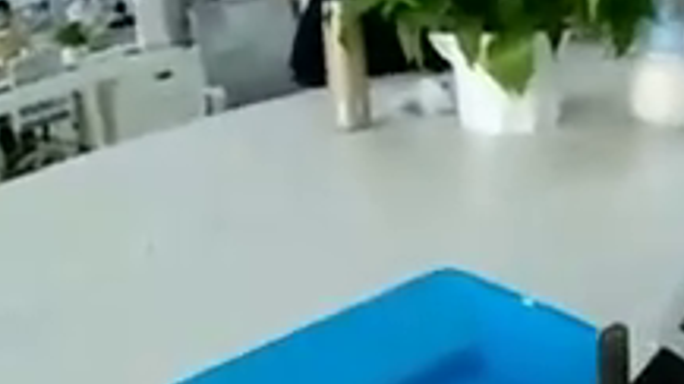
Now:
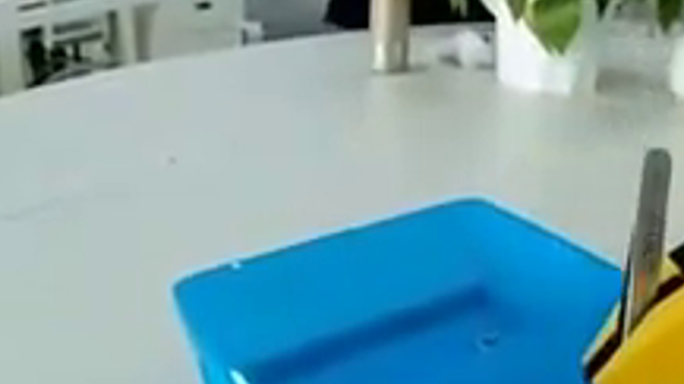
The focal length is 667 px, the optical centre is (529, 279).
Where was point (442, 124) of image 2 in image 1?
[411, 177]
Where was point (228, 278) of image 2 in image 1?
[216, 380]
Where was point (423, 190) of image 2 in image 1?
[397, 254]
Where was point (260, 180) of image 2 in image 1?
[235, 262]
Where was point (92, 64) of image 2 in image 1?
[62, 143]
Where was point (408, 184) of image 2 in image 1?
[381, 249]
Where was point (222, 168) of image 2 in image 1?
[197, 252]
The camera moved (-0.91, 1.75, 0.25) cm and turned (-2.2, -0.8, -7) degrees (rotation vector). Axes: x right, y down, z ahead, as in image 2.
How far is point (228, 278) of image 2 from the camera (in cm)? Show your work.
In image 1: (216, 380)
Lens distortion: too large to triangulate
Depth by eye ≈ 26.6 cm
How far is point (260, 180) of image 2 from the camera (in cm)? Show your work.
In image 1: (235, 262)
Lens distortion: too large to triangulate
Depth by eye ≈ 50.0 cm
